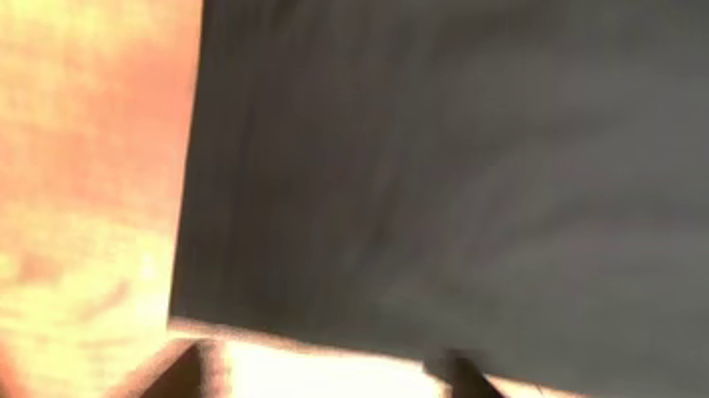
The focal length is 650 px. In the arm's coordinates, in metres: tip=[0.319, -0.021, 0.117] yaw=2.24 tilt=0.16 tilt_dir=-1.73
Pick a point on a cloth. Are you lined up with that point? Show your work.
Cloth: at (579, 153)
Where the gripper would land: (371, 112)
Offset right in the picture ≈ 0.070 m
Offset up in the picture ≈ -0.011 m
Picture right, in the arm's axes = (cos(yaw), sin(yaw)) = (cos(2.24), sin(2.24)) = (-0.620, 0.784)
Picture up, in the arm's axes = (-sin(yaw), cos(yaw)) = (-0.784, -0.620)
Move = offset right * picture right + offset up * picture up = 0.070 * (-0.620, 0.784) + (-0.011) * (-0.784, -0.620) = (-0.035, 0.062) m
Goal = tip + move = (0.319, -0.021) + (-0.035, 0.062) = (0.284, 0.041) m
Distance to move = sqrt((-0.035)^2 + 0.062^2) = 0.071 m
Lined up (within 0.02 m)? 0.071 >= 0.02, so no
